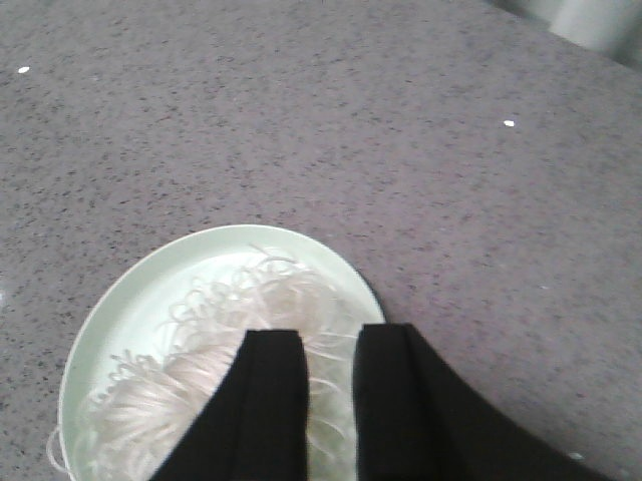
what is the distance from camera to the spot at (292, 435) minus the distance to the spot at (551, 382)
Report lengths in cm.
-21 centimetres
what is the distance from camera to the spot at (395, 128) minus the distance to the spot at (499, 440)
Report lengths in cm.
30 centimetres
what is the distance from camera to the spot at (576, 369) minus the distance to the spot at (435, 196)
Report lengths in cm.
-6 centimetres
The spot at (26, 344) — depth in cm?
31 centimetres
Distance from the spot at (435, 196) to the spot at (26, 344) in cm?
28 centimetres
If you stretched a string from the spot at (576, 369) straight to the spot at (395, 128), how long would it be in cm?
20 centimetres
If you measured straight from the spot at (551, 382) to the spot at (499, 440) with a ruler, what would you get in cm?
25 centimetres
